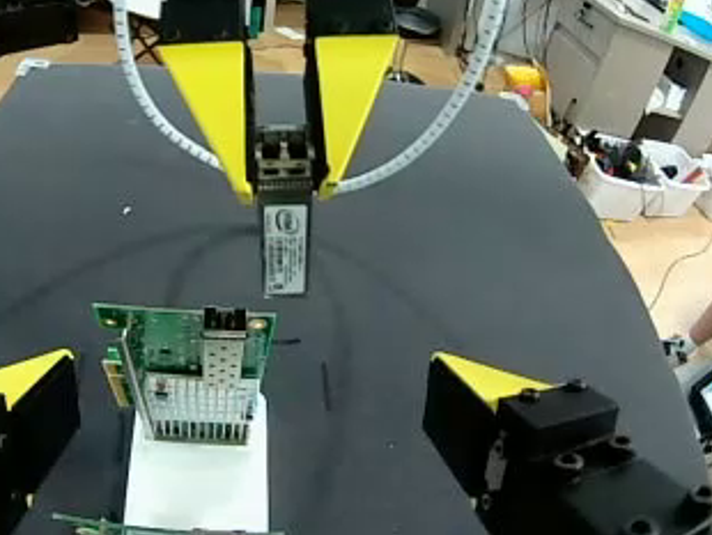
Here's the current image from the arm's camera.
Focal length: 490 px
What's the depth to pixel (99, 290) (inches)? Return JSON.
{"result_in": 12.5}

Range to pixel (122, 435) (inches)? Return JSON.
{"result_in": 10.2}

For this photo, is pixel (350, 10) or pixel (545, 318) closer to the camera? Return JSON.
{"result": "pixel (350, 10)"}

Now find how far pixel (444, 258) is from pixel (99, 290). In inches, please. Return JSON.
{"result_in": 11.1}

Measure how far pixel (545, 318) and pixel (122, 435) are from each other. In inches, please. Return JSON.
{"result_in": 13.4}

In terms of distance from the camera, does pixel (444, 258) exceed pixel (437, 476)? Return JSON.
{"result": true}

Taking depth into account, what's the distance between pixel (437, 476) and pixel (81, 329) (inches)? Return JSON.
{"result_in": 10.2}

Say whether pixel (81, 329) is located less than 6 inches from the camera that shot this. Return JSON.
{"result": false}

